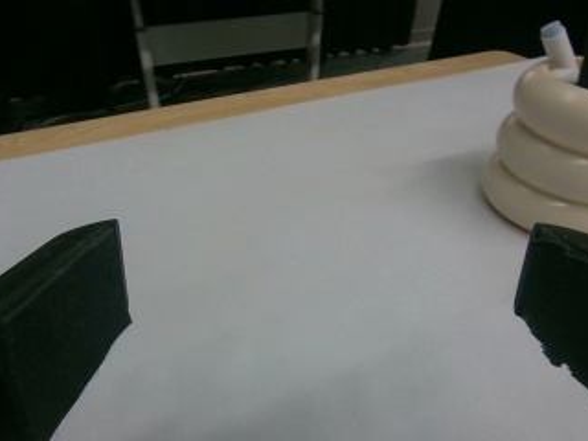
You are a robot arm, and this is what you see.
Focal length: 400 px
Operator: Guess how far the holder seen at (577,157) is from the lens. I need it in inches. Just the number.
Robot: 9.6
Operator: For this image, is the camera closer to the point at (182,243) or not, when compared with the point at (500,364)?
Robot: No
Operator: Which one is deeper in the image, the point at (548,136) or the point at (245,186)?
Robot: point at (245,186)
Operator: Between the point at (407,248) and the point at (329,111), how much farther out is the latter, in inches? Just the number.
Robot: 6.3
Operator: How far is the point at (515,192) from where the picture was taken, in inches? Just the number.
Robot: 10.9
